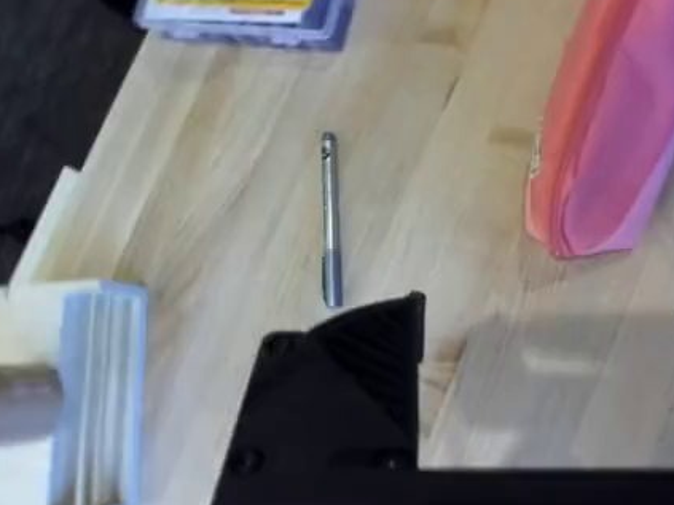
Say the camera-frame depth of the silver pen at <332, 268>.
~0.450m
